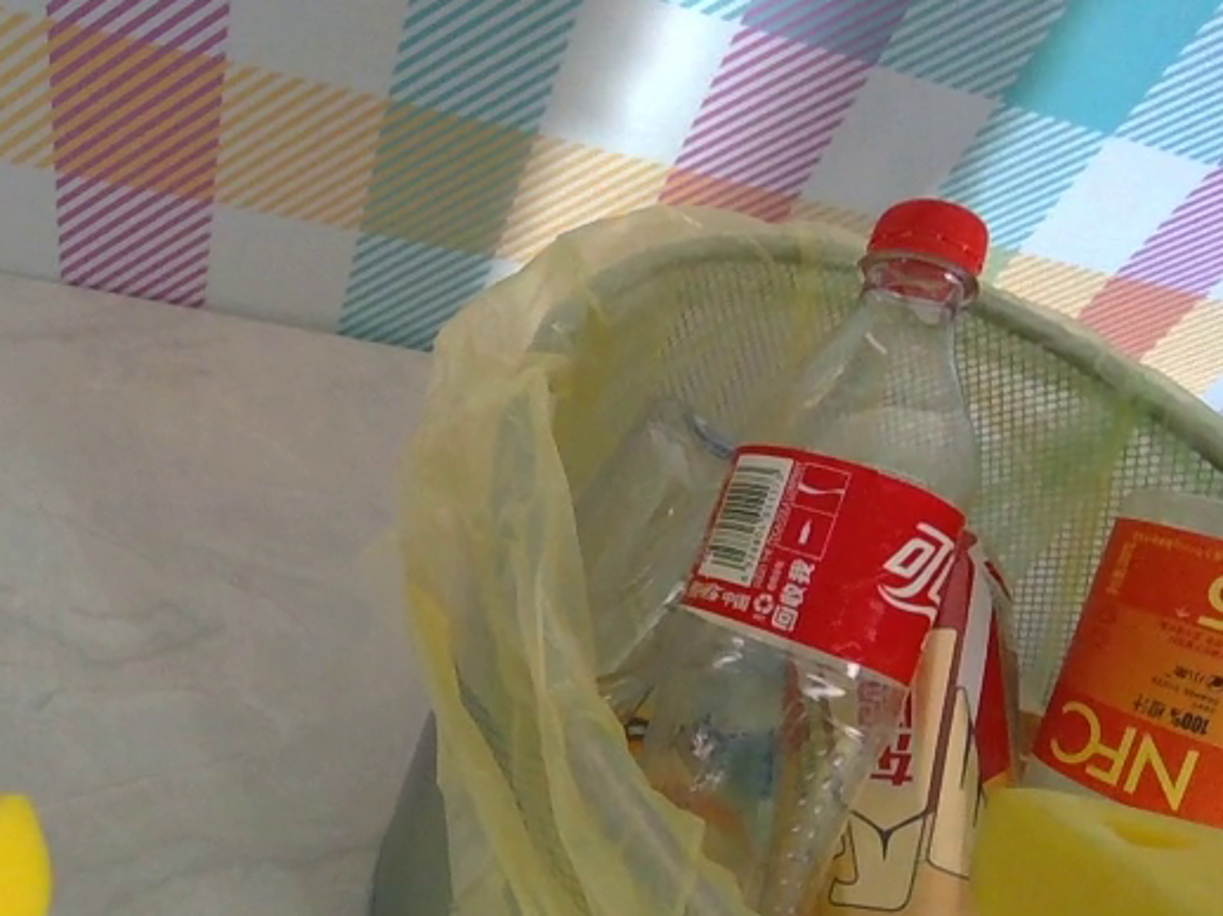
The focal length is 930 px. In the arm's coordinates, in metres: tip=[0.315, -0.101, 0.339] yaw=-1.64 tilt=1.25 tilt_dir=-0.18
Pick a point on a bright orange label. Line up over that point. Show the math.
Bright orange label: pixel (1165, 702)
Where the gripper would land: below the picture
Gap right in the picture ~ 0.204 m
Gap up in the picture ~ 0.089 m
Picture right, in the arm's axes = (cos(yaw), sin(yaw)) = (cos(-1.64), sin(-1.64)) = (-0.069, -0.998)
Picture up, in the arm's axes = (-sin(yaw), cos(yaw)) = (0.998, -0.069)
Move = gap right * picture right + gap up * picture up = 0.204 * (-0.069, -0.998) + 0.089 * (0.998, -0.069) = (0.075, -0.210) m
New position = tip + move = (0.315, -0.101) + (0.075, -0.210) = (0.390, -0.311) m
Distance to move = sqrt(0.075**2 + (-0.210)**2) = 0.223 m
Lined up already (within 0.02 m)? 0.223 >= 0.02, so no
